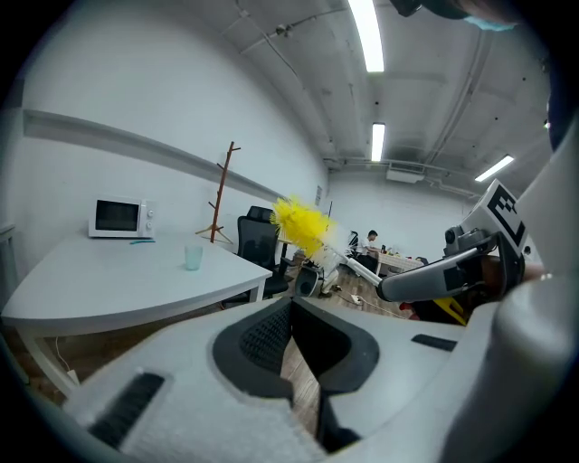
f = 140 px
farther target (the spot at pixel (x=252, y=108), the spot at pixel (x=376, y=297))	The spot at pixel (x=376, y=297)
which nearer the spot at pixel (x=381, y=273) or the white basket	Not in this picture
